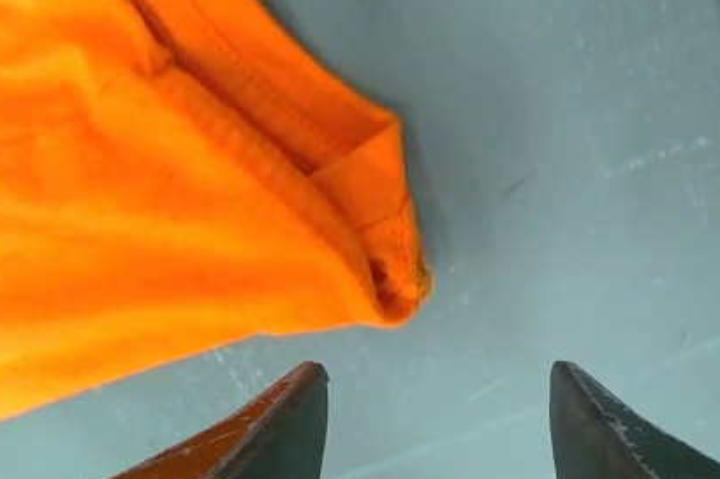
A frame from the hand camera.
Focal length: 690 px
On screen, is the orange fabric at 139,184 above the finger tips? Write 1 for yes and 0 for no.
1.
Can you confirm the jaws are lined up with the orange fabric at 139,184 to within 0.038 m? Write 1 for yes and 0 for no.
0
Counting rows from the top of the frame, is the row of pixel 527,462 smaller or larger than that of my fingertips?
The row number is larger for pixel 527,462.
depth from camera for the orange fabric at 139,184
It's 0.162 m away.
